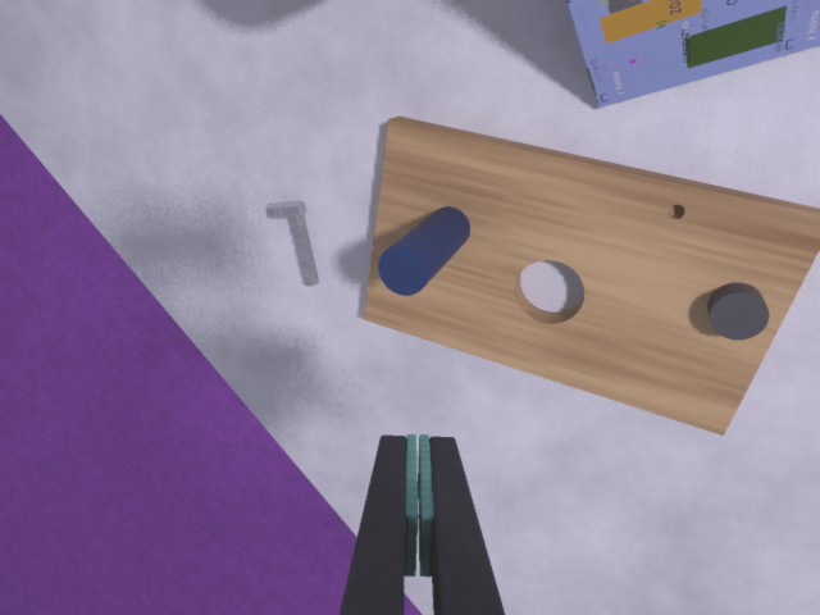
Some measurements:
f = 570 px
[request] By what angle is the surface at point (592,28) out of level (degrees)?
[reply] 48
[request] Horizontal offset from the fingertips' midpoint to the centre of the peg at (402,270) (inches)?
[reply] 1.5
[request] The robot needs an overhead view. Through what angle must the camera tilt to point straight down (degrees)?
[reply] 32
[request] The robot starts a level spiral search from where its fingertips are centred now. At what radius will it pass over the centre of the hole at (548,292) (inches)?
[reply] 0.7
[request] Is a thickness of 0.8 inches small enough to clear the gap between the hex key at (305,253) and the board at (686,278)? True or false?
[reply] True
